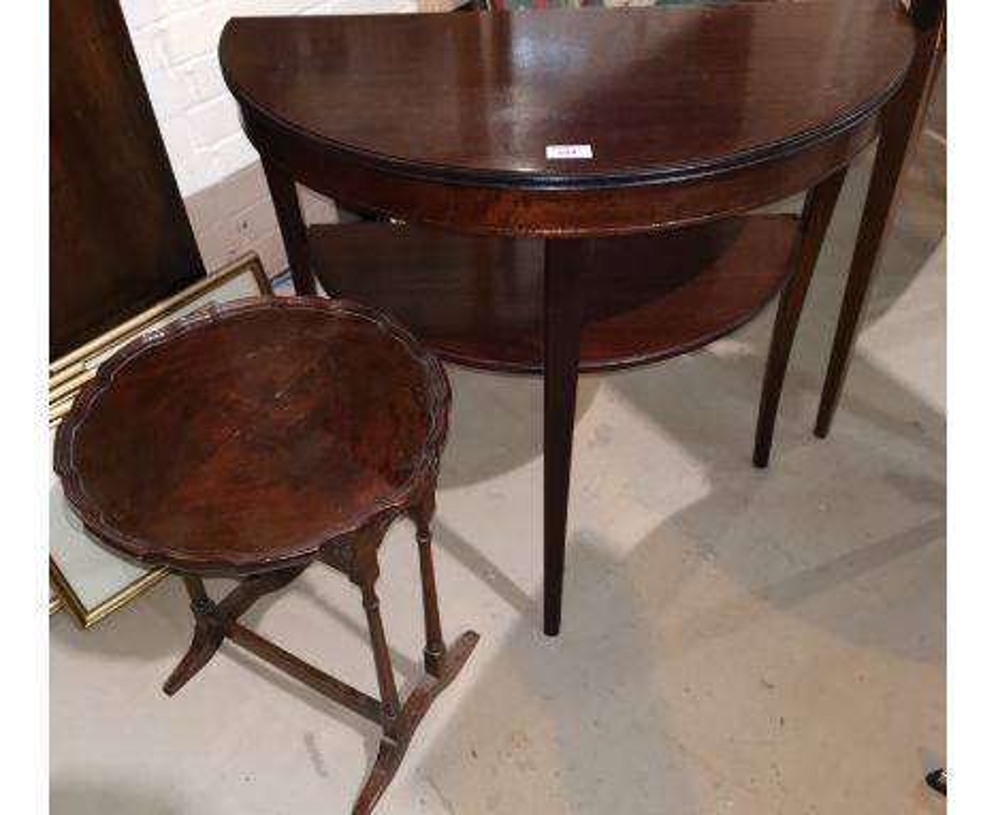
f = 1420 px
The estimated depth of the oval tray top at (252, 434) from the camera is 1.81 m.
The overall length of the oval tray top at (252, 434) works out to 0.50 m.
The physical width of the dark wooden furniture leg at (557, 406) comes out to 0.04 m.
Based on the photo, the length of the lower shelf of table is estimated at 0.71 m.
